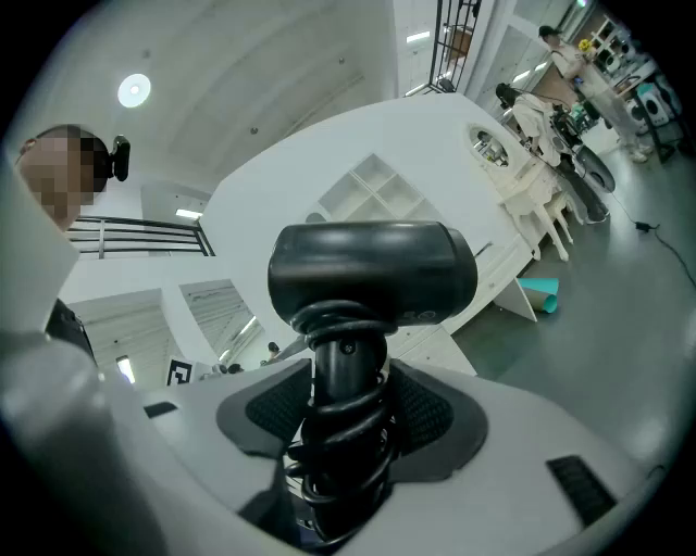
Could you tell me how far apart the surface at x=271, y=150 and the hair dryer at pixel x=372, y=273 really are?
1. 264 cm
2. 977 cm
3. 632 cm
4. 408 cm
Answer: 1.
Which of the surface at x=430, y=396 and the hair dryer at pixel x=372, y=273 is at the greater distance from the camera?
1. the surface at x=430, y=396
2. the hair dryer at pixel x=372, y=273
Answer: 2.
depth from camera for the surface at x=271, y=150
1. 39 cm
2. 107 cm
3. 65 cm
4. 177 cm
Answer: 4.
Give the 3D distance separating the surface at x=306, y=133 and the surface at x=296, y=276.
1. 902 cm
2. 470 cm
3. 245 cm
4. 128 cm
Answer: 3.
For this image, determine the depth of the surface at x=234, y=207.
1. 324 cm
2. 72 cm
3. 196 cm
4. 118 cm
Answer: 3.
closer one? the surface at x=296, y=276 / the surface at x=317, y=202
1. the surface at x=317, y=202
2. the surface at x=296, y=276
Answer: 2.
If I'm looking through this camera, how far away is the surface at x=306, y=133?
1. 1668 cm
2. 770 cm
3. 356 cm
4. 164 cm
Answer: 4.
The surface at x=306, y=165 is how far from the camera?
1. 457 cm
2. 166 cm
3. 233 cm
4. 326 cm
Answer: 2.
